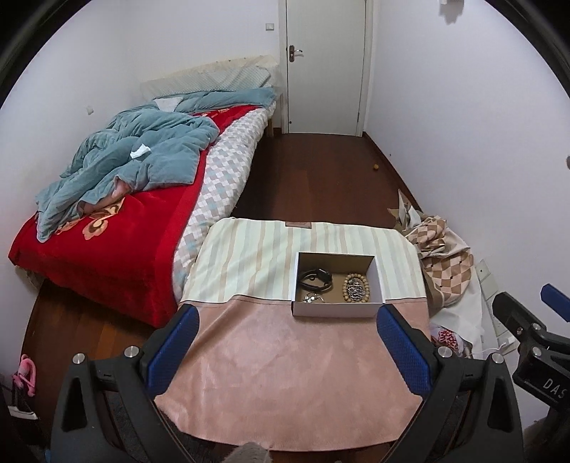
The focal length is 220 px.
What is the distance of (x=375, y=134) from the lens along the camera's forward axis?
191.3 centimetres

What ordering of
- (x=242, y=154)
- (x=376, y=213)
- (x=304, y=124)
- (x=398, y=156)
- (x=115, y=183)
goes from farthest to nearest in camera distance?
(x=304, y=124)
(x=398, y=156)
(x=376, y=213)
(x=242, y=154)
(x=115, y=183)

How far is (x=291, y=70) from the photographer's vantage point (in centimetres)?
170.1

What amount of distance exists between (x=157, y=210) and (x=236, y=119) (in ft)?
3.17

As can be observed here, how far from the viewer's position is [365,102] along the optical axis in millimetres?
1922

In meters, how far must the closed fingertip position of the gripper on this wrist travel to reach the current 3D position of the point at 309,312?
0.31

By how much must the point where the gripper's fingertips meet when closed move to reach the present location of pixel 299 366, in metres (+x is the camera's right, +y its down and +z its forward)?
(0.024, 0.201, 0.237)

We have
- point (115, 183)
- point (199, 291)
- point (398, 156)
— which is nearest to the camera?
point (199, 291)

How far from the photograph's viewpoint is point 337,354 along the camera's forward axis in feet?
1.25

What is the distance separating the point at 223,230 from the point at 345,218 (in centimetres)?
89.5

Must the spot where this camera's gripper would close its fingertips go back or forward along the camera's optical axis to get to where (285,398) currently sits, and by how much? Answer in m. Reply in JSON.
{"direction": "forward", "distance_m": 0.194}

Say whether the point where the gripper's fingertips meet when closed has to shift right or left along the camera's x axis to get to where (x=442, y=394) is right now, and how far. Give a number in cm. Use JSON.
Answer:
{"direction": "right", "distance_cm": 5.1}

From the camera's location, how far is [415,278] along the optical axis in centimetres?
48.8

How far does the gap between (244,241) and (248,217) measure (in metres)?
0.76

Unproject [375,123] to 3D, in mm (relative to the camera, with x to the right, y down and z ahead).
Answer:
(906, -1203, 1851)

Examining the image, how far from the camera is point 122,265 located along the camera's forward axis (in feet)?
1.58

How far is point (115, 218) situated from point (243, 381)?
66.4 cm

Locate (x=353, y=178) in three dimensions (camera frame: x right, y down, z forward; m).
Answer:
(0.531, -0.495, 1.614)

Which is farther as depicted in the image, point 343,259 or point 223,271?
point 223,271

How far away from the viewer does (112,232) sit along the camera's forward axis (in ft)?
1.75

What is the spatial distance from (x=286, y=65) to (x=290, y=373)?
94.16 inches

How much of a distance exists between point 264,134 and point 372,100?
4.041ft

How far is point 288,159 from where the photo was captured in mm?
1811

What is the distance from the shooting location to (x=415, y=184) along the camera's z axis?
51.10 inches

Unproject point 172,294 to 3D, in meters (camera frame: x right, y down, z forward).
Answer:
(-0.292, 0.135, 0.497)

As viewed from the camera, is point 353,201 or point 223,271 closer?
point 223,271

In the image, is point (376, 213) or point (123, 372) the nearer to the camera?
point (123, 372)
